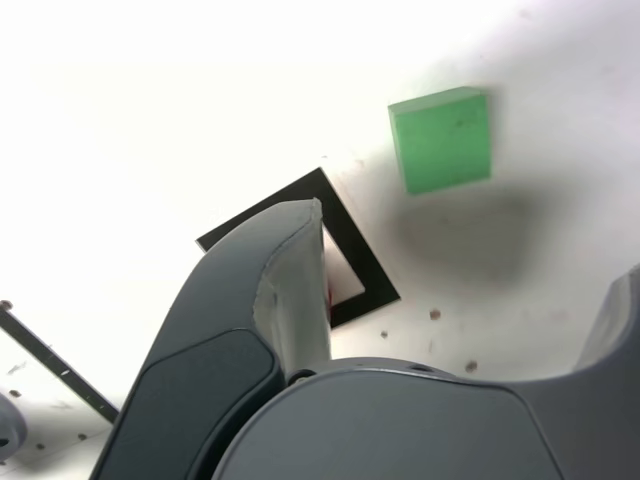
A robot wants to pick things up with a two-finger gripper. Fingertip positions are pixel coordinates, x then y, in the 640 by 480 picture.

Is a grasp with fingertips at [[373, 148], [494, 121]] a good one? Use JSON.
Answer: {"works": true}

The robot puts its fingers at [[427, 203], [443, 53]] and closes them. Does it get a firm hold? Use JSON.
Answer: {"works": true}

